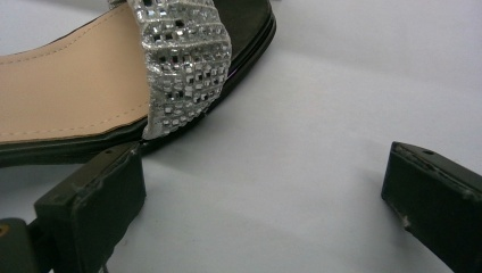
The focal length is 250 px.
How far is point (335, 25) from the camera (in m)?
0.152
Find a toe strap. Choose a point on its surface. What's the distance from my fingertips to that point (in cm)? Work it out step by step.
Where the fingertips would meet: at (260, 150), depth ≈ 11.2 cm
Toe strap: at (185, 63), depth ≈ 7.7 cm
Ahead = object depth - fingertip depth = 7.7 - 11.2 = -3.5 cm
Right of the fingertips ≈ -2.6 cm
Down from the fingertips ≈ -2.9 cm
Distance = sqrt(ahead^2 + right^2 + down^2) = sqrt((-3.5)^2 + (-2.6)^2 + (-2.9)^2) = 5.2 cm
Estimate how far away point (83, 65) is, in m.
0.110
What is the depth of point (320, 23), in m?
0.153
